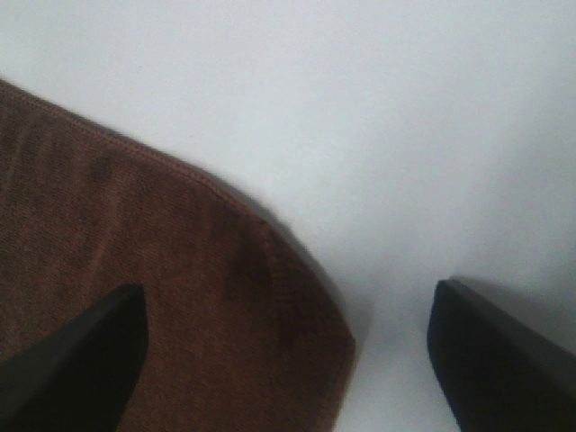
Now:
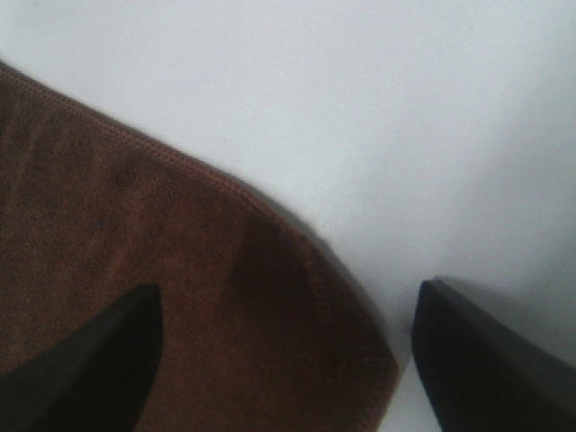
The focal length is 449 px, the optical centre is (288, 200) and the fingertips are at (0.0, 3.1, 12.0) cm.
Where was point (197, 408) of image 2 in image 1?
[177, 389]
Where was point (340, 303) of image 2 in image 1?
[296, 281]
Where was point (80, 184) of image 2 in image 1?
[63, 182]
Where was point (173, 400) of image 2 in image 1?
[155, 383]
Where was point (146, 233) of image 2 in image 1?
[123, 226]
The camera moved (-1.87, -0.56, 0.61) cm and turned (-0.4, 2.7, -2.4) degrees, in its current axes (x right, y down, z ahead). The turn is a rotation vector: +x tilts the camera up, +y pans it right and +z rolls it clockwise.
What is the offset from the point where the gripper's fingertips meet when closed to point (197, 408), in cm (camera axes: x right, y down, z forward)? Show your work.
Match in image 1: (177, 389)
Lens distortion: small
Corrected for the turn = (177, 389) rotated by (0.4, -2.7, 2.4) degrees = (147, 383)
Shift in x = 147 − 197 = -50 px
Pixels from centre = 147 − 288 = -141 px
Depth = (focal length × move right − pixels from centre × move ahead) ÷ shift = (449 × (-1.87) − (-141) × 0.61) ÷ (-50) = (-839.63 − (-86.01)) ÷ (-50) = -753.62 ÷ (-50) = 15.1 cm
Right of the camera = (x − centre x) × depth ÷ focal length = (197 − 288) × 15.1 ÷ 449 = -3.1 cm
Down from the camera = (y − centre y) × depth ÷ focal length = (408 − 200) × 15.1 ÷ 449 = 7.0 cm
Offset = (right, down, depth) − fingertips = (-3.1, 7.0, 15.1) − (0.0, 3.1, 12.0) = (-3.1, 3.9, 3.1) cm
Between the fingers? no
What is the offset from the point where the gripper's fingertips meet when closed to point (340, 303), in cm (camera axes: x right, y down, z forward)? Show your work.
Match in image 1: (296, 281)
Lens distortion: small
Corrected for the turn = (296, 281) rotated by (0.4, -2.7, 2.4) degrees = (272, 278)
Shift in x = 272 − 340 = -68 px
Pixels from centre = 272 − 288 = -16 px
Depth = (focal length × move right − pixels from centre × move ahead) ÷ shift = (449 × (-1.87) − (-16) × 0.61) ÷ (-68) = (-839.63 − (-9.76)) ÷ (-68) = -829.87 ÷ (-68) = 12.2 cm
Right of the camera = (x − centre x) × depth ÷ focal length = (340 − 288) × 12.2 ÷ 449 = 1.4 cm
Down from the camera = (y − centre y) × depth ÷ focal length = (303 − 200) × 12.2 ÷ 449 = 2.8 cm
Offset = (right, down, depth) − fingertips = (1.4, 2.8, 12.2) − (0.0, 3.1, 12.0) = (1.4, -0.3, 0.2) cm
Between the fingers? yes
